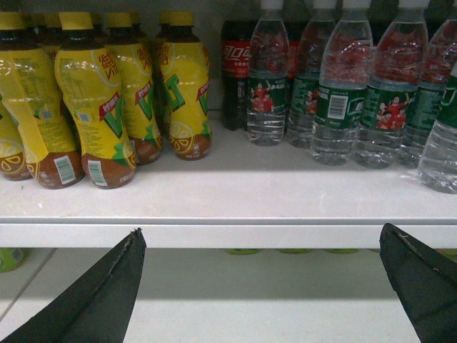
Checking alignment with the group at 343,93: does the arm go left or right? Right
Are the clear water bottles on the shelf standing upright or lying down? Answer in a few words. Standing upright
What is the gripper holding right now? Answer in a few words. Nothing, it's empty
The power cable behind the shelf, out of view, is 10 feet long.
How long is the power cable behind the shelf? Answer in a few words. 10 feet
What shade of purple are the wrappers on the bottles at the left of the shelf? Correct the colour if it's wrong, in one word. Yellow
